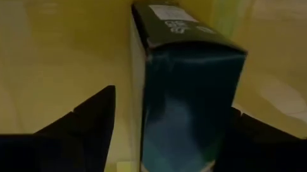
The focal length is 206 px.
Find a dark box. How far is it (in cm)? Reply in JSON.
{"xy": [188, 73], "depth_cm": 5.9}
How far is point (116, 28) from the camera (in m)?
0.119
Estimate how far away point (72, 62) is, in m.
0.131
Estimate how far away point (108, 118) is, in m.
0.087
